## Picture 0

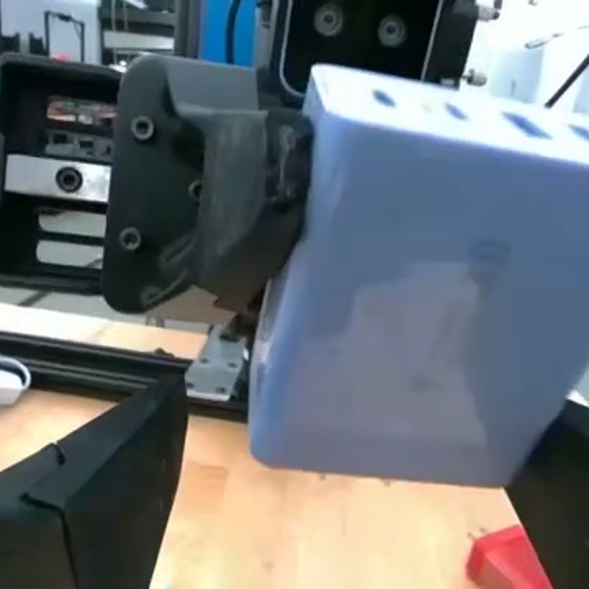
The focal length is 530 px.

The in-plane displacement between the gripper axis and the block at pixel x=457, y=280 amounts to 13 mm to the right and 34 mm up.
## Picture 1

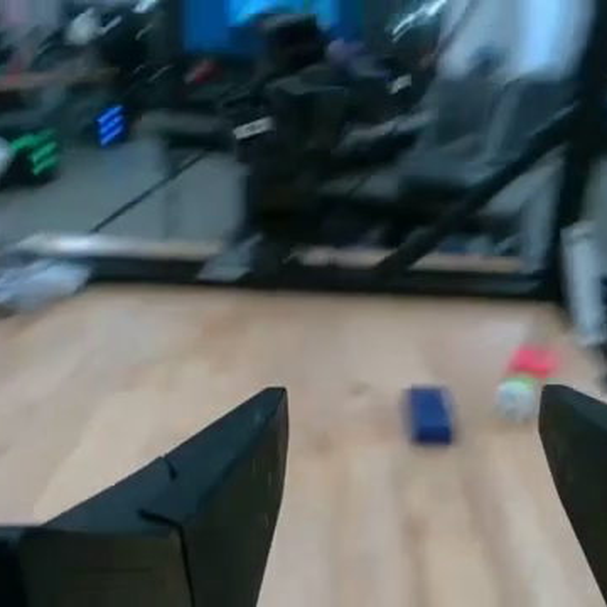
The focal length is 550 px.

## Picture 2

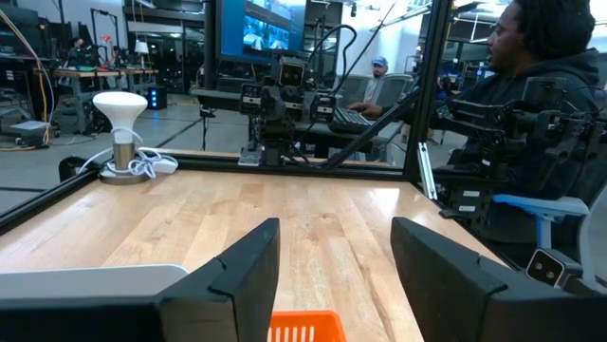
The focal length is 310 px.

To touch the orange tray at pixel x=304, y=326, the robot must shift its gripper 12 mm to the left, 166 mm down and 114 mm forward.
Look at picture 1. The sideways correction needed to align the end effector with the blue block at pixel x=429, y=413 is 42 mm to the right.
